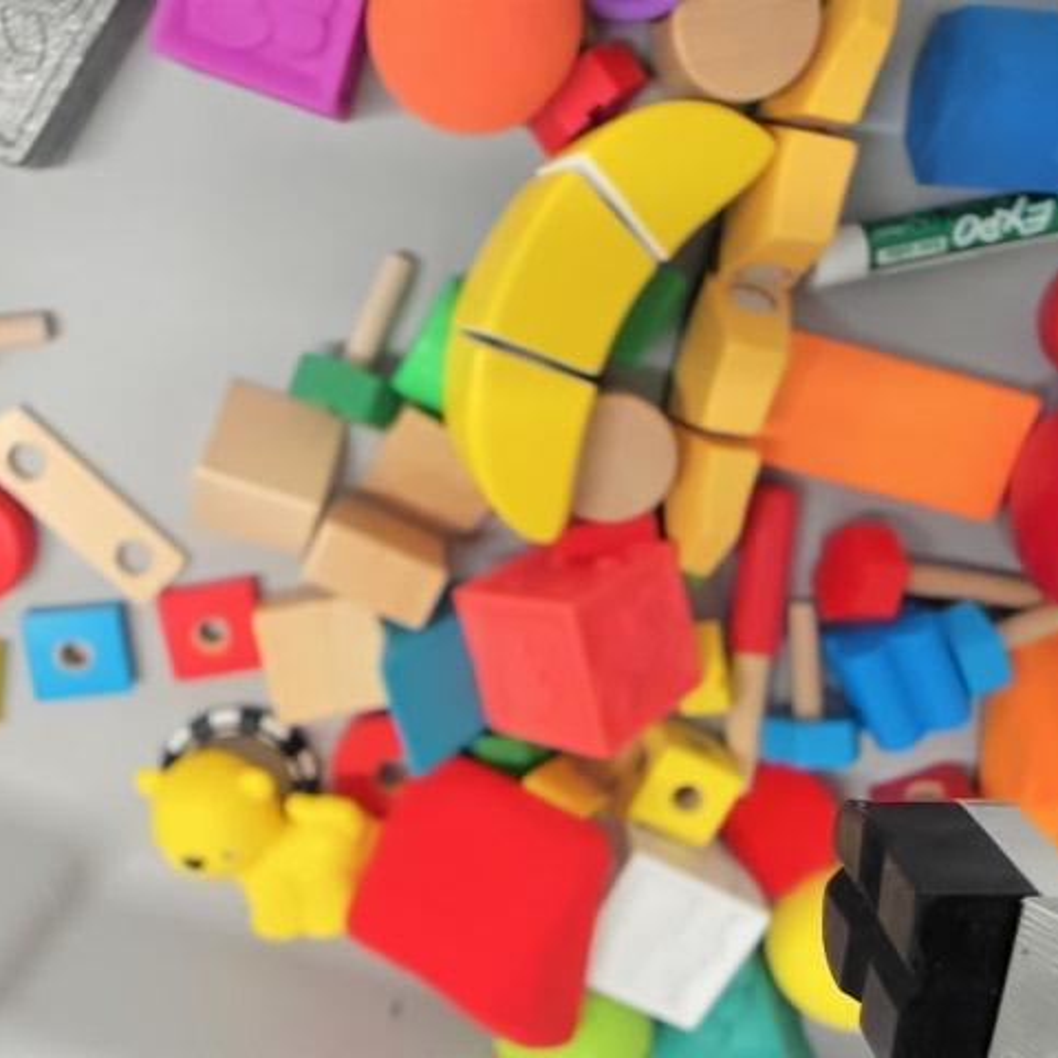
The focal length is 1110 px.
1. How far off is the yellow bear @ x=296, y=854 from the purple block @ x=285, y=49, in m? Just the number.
0.271
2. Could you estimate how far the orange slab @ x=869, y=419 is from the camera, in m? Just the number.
0.384
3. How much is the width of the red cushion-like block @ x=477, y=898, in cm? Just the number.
7.7
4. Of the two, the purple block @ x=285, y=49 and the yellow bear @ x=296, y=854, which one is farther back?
yellow bear
